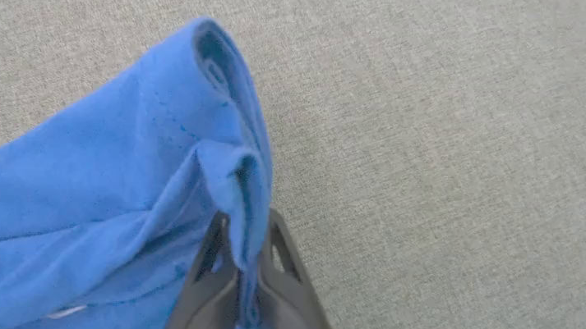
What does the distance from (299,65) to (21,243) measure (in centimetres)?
13.8

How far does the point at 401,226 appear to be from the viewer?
178 millimetres

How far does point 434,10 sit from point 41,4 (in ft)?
0.656

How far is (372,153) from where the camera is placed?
18.6cm

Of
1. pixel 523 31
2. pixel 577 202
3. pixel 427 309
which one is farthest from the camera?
pixel 523 31

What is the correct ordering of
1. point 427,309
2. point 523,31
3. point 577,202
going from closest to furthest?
point 427,309 < point 577,202 < point 523,31

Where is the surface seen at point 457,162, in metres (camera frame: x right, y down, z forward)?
(0.074, -0.001, 0.193)

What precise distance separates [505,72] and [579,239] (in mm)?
87

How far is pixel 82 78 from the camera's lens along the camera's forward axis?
0.563 feet

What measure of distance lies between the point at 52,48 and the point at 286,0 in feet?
0.379

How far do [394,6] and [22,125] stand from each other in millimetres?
189

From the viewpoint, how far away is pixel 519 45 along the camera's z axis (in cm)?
22.6

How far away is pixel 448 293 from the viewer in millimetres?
175

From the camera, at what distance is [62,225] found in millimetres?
135

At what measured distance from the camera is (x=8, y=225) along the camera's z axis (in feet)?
0.445

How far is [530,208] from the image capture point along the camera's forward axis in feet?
0.638

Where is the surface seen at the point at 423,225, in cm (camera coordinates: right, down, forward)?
(5.5, 2.6, 18.0)

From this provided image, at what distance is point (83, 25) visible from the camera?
18.2 centimetres

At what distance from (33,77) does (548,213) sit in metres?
0.240

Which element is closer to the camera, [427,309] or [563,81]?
[427,309]

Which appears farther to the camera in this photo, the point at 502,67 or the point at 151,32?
the point at 502,67

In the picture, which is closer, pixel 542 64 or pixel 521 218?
pixel 521 218

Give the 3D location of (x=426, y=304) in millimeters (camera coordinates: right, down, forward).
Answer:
(54, 58, 173)
